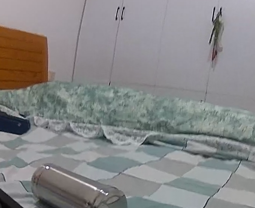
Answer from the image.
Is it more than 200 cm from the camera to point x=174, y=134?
No.
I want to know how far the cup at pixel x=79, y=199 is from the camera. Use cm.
Approx. 33.7 cm.
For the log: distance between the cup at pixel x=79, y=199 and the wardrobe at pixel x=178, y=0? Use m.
Approx. 2.115 m.
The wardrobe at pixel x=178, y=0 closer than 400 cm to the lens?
Yes.
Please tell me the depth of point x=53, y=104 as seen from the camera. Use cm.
Approx. 125.1 cm.
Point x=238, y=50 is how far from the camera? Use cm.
Approx. 194.3 cm.
